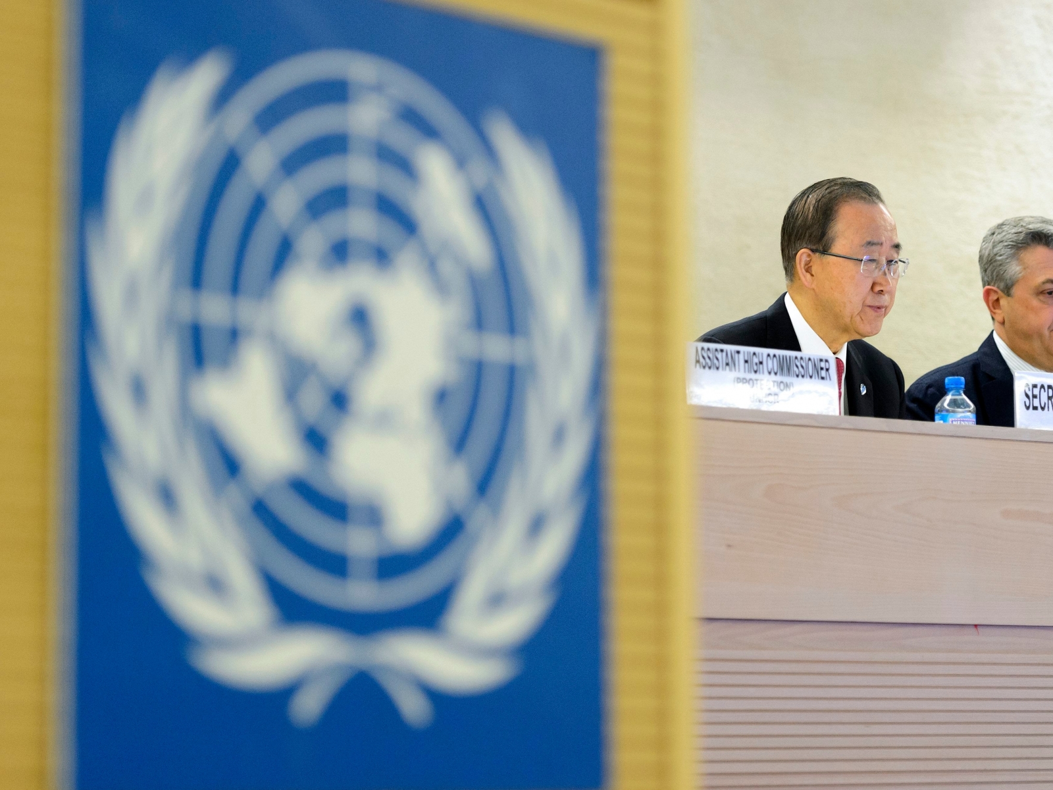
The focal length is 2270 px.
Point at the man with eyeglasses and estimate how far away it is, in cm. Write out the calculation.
Position in the image: (834, 292)
Edge pixels: (830, 178), (842, 413)
Apparent size = √((842 − 830)² + (413 − 178)²) = 235 px
Physical size ≈ 34.6 cm
Distance from the camera = focal length × physical size ÷ apparent size = 2270 × 34.6 ÷ 235 = 334.2 cm
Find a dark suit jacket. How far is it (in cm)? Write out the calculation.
Position in the image: (855, 365)
Edge pixels: (711, 330), (905, 403)
Apparent size = √((905 − 711)² + (403 − 330)²) = 207 px
Physical size ≈ 30.5 cm
Distance from the camera = focal length × physical size ÷ apparent size = 2270 × 30.5 ÷ 207 = 334.5 cm
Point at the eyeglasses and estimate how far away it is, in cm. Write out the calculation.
Position in the image: (873, 263)
Edge pixels: (808, 249), (905, 269)
Apparent size = √((905 − 808)² + (269 − 249)²) = 99 px
Physical size ≈ 14.7 cm
Distance from the camera = focal length × physical size ÷ apparent size = 2270 × 14.7 ÷ 99 = 337.1 cm
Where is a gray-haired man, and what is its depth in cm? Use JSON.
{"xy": [1018, 315], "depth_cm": 346.2}
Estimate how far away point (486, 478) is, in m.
1.809
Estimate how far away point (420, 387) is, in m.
1.801
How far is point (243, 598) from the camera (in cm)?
175.7
